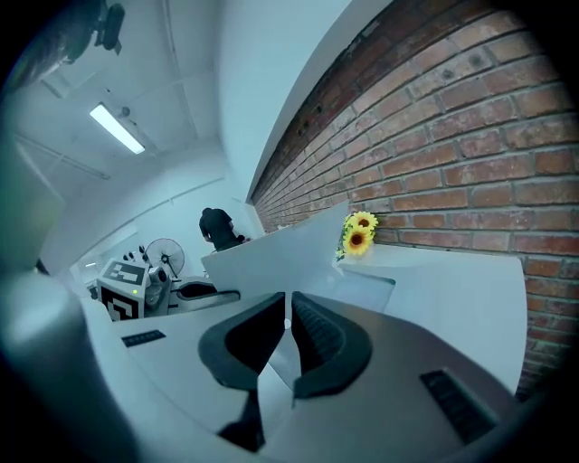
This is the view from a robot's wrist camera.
The depth of the spot at pixel (213, 110) is 178.1 cm.
In this photo, of the spot at pixel (318, 108) and the spot at pixel (294, 182), the one closer to the camera is the spot at pixel (318, 108).
From the viewpoint of this photo, the spot at pixel (251, 151) is 103.3 cm away.
